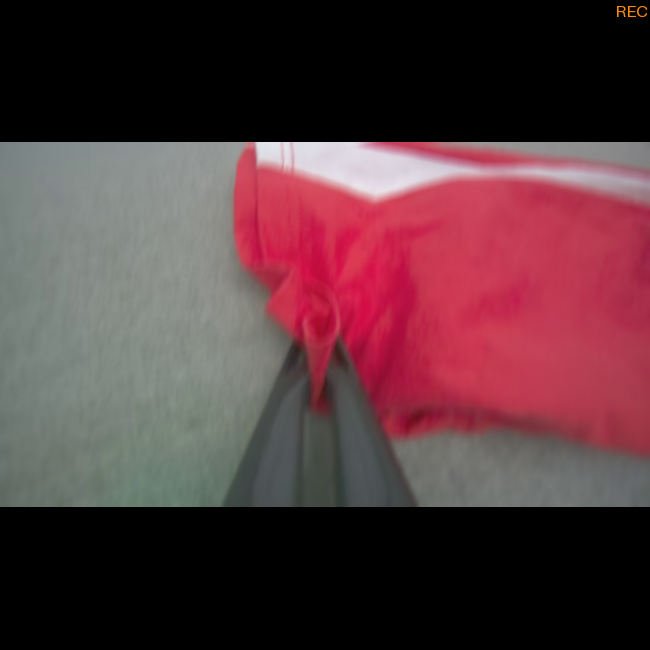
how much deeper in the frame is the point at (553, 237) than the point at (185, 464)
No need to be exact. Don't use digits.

fifty-seven millimetres

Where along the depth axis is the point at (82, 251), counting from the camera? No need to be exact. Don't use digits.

ninety-eight millimetres

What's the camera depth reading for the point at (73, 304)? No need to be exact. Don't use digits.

eighty-six millimetres

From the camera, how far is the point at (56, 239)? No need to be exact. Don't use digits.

one hundred millimetres

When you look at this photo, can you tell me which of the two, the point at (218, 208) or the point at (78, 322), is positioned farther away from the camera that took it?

the point at (218, 208)

